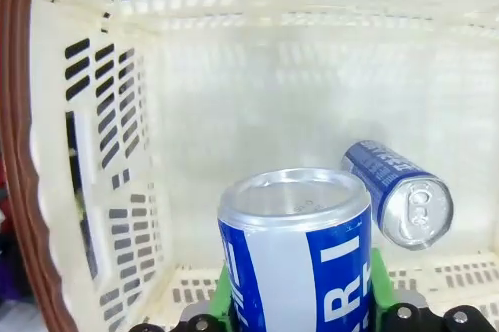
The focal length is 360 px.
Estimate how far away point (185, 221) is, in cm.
35.4
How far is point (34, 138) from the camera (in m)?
0.142
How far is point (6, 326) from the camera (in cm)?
118.5
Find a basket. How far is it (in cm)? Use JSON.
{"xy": [174, 66], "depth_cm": 31.9}
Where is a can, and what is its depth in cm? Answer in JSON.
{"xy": [294, 224], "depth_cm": 10.1}
